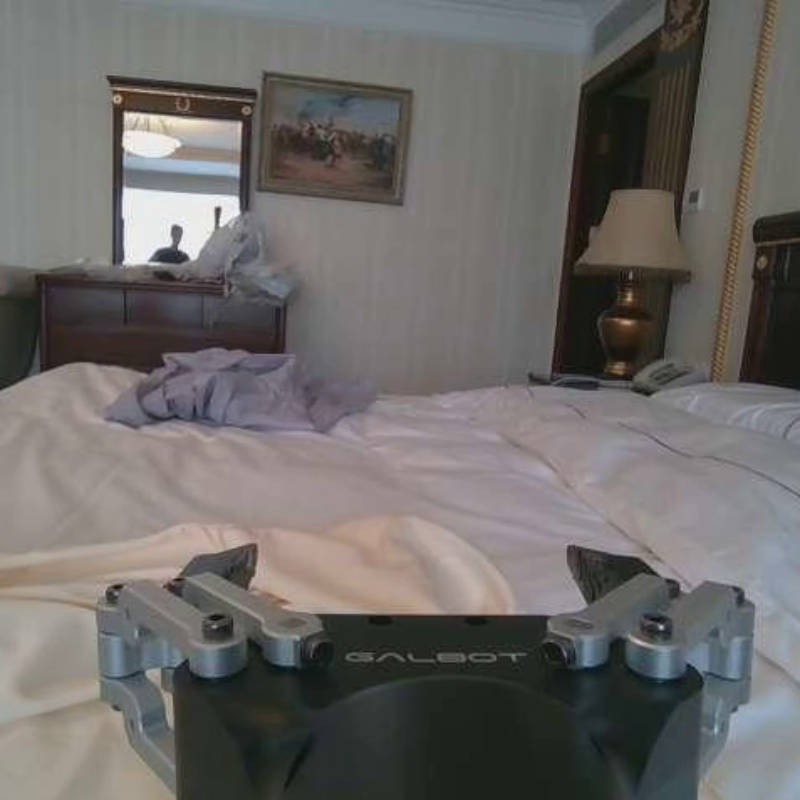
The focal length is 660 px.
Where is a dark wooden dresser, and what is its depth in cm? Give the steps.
Location: (114, 319)
Edges: (41, 320), (284, 320)
Span in the image = 284 − 41 = 243 px
Actual span ≈ 112.7 cm
Distance = focal length × actual span ÷ span in the image = 660 × 112.7 ÷ 243 = 306.1 cm
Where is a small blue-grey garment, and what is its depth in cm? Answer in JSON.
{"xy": [212, 386], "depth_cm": 121.2}
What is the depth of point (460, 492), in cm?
86.3
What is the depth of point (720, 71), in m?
2.40
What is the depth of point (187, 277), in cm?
319.5
